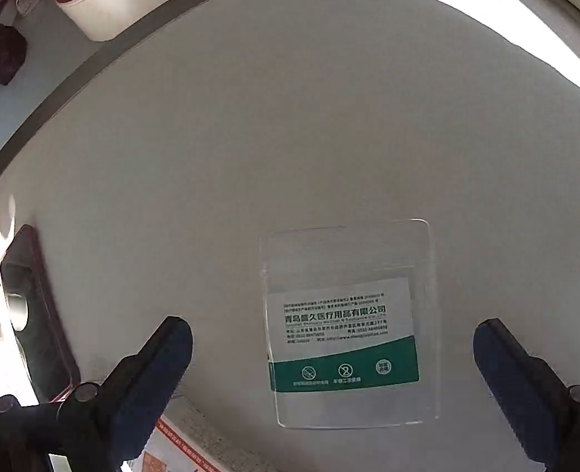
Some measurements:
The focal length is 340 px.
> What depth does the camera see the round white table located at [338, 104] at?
20.8 cm
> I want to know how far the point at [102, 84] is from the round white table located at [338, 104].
23.8 cm
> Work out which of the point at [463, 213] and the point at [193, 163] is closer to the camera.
the point at [463, 213]
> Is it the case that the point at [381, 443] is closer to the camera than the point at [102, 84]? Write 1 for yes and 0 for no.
1
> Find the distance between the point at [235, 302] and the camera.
19.7 cm
